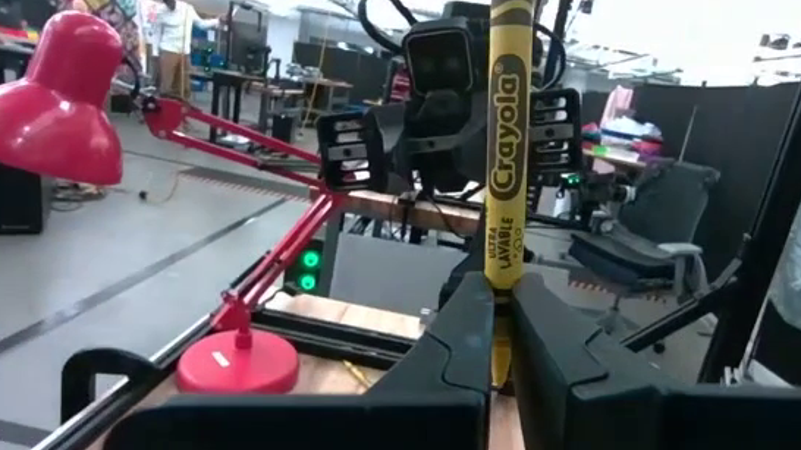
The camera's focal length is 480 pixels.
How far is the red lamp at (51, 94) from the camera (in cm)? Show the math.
Actual span: about 13.1 cm
Endpoints: (50, 174), (52, 16)
Span in pixels = sqrt((52 - 50)^2 + (174 - 16)^2) = 158 px
Depth = focal length * actual span / span in pixels = 480 * 13.1 / 158 = 39.8 cm
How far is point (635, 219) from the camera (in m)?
2.88
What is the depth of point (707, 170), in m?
2.49
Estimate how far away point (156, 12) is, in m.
5.16
